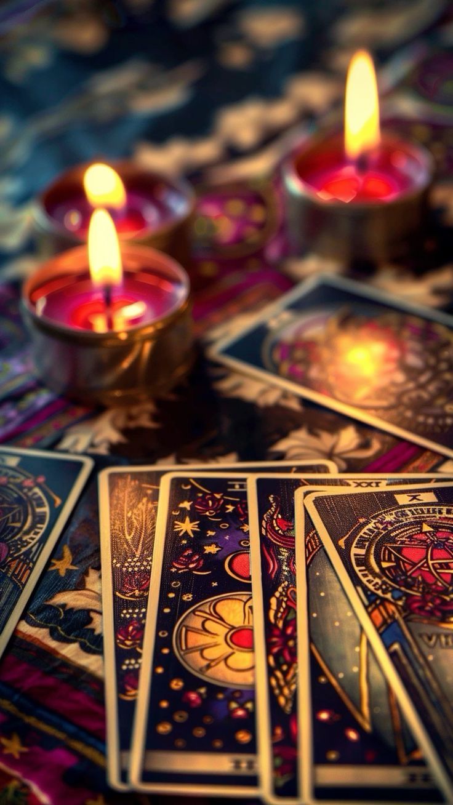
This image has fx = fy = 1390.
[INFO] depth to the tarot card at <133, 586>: 37 centimetres
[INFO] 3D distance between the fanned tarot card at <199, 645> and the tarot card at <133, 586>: 3 centimetres
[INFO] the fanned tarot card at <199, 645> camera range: 35 centimetres
